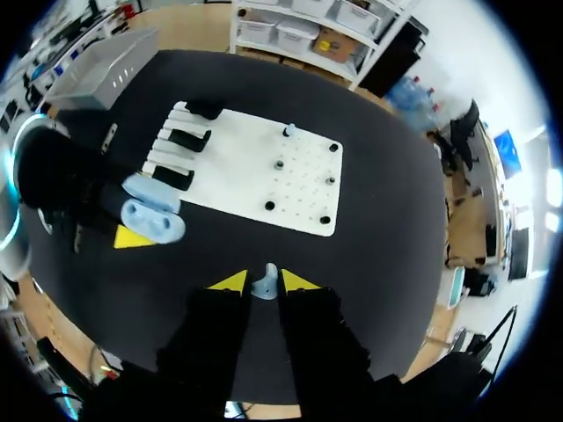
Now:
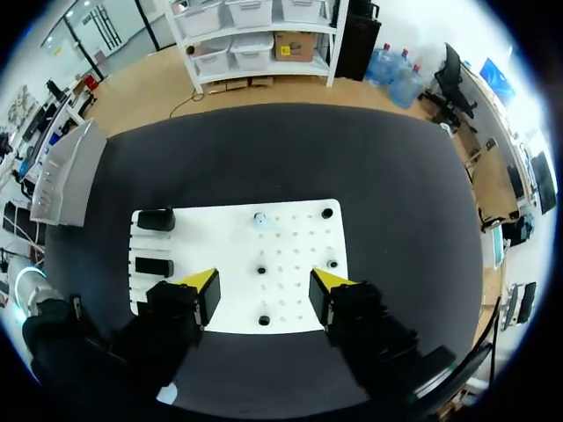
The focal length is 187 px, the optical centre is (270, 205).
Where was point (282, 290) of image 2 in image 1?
[289, 187]
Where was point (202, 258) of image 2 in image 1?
[232, 146]
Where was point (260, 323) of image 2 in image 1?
[266, 206]
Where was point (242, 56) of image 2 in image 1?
[284, 36]
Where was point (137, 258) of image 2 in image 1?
[175, 131]
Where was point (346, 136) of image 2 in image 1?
[357, 113]
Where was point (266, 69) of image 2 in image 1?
[301, 55]
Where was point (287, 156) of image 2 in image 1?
[314, 107]
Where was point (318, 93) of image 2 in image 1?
hidden
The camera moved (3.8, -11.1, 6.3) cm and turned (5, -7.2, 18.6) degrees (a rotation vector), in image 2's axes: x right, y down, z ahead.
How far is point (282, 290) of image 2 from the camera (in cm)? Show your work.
In image 1: (289, 187)
Lens distortion: too large to triangulate
Estimated depth ≈ 19.2 cm
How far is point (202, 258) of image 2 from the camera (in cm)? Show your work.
In image 1: (232, 146)
Lens distortion: too large to triangulate
Estimated depth ≈ 20.7 cm
